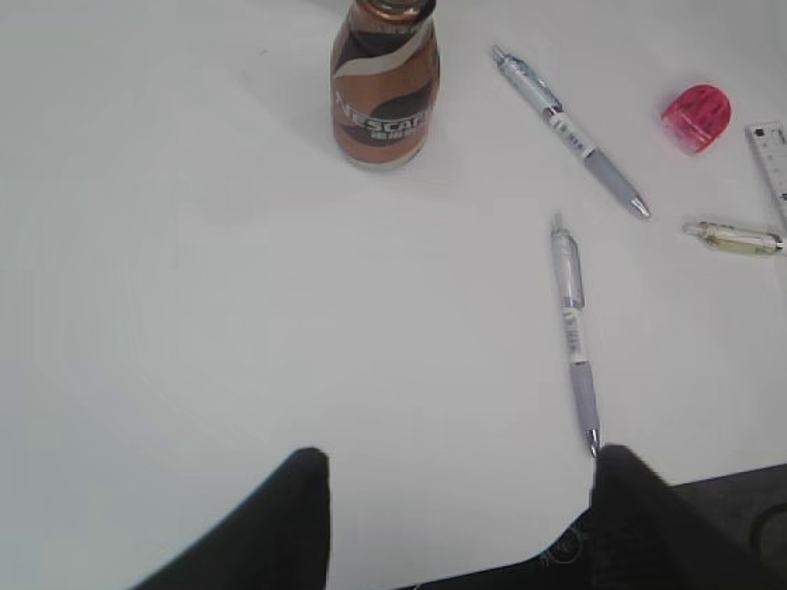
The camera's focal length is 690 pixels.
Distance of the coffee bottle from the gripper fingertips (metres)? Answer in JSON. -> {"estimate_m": 0.254}
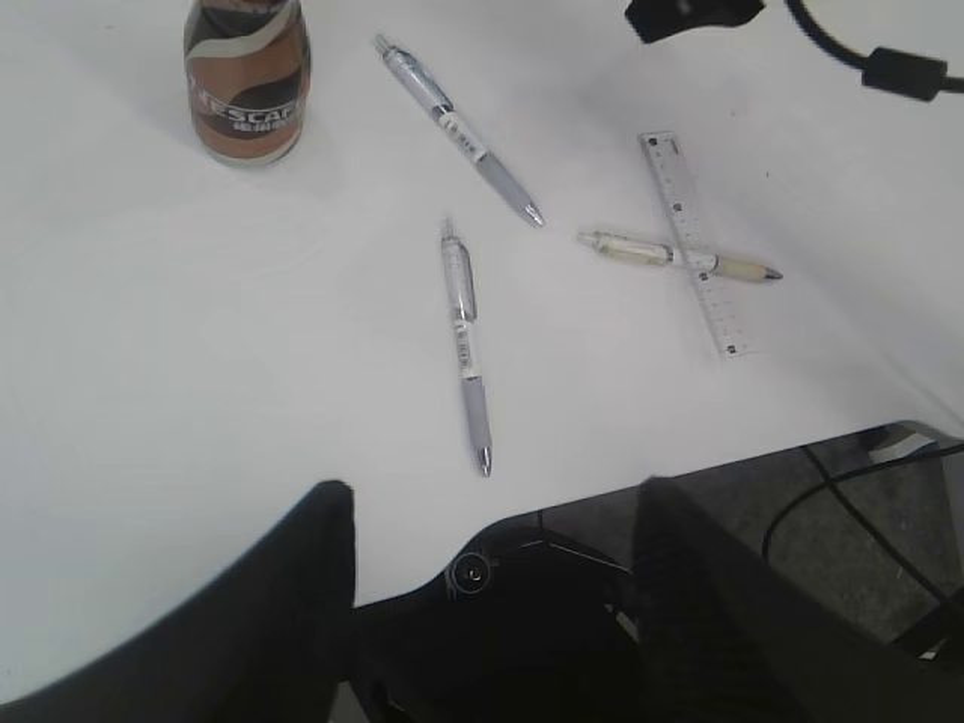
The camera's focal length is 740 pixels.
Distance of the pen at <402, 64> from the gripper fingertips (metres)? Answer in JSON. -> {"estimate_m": 0.380}
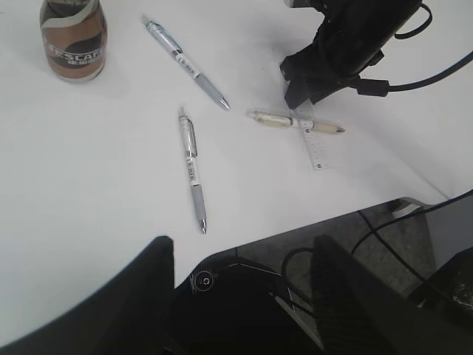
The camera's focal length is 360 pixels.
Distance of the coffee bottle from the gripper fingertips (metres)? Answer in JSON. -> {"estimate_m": 0.272}
